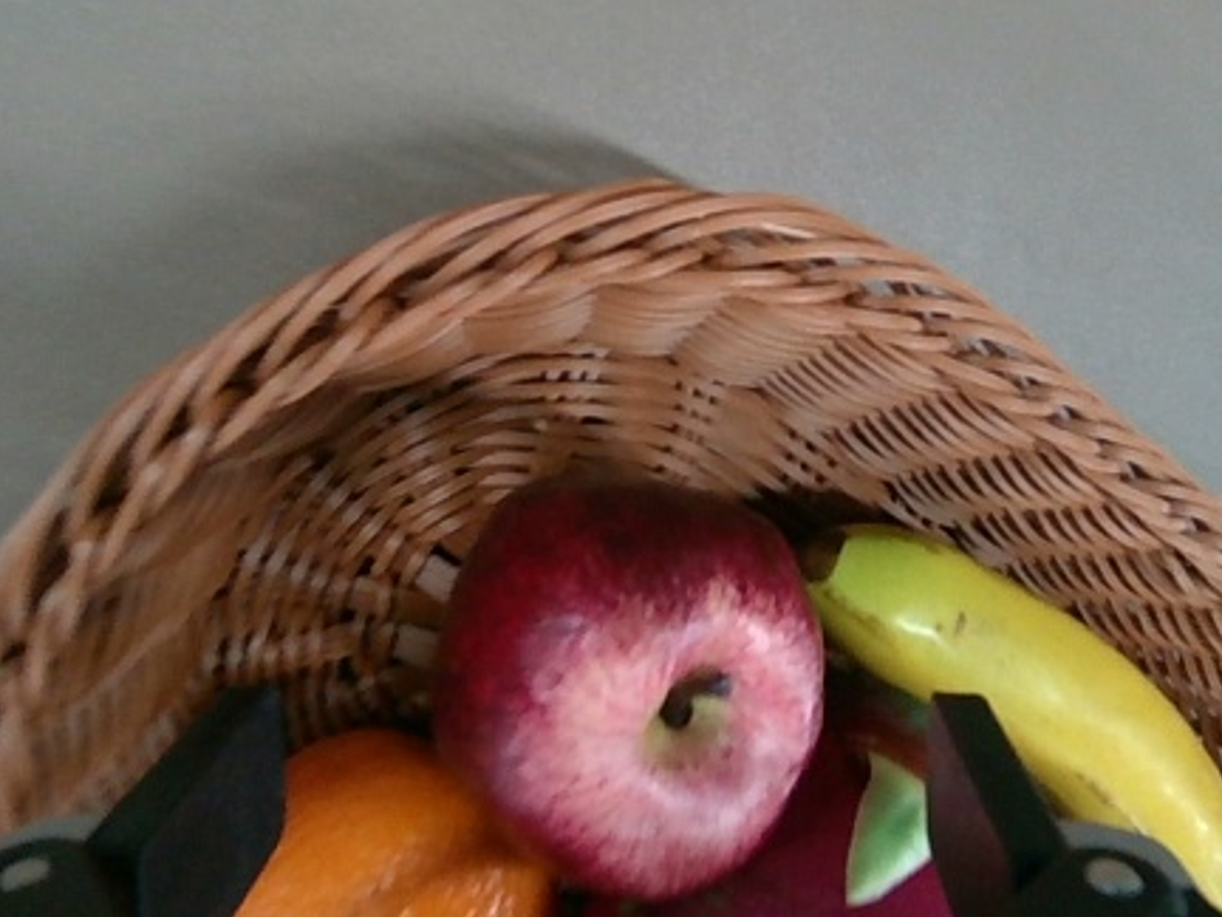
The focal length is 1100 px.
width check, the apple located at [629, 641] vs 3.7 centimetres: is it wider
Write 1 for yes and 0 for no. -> 1
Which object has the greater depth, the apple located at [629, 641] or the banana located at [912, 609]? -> Depth comparison of the apple located at [629, 641] and the banana located at [912, 609]: the farther is the banana.
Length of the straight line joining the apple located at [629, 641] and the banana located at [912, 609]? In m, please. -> distance from the apple located at [629, 641] to the banana located at [912, 609] is roughly 0.096 metres
